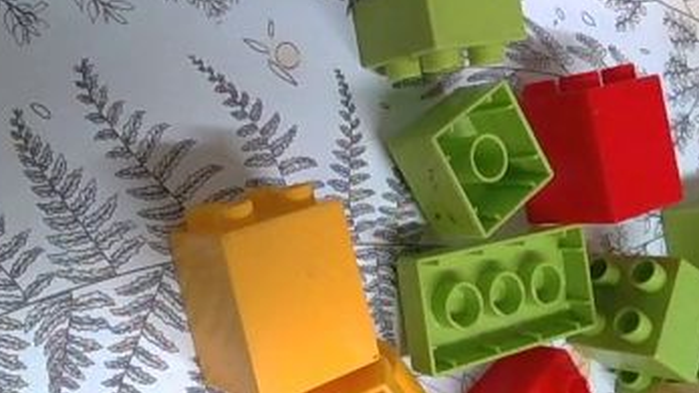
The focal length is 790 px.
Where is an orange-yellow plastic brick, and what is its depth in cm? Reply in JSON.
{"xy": [278, 317], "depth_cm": 16.9}
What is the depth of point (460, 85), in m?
0.24
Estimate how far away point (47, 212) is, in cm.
18.0
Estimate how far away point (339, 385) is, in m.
0.18
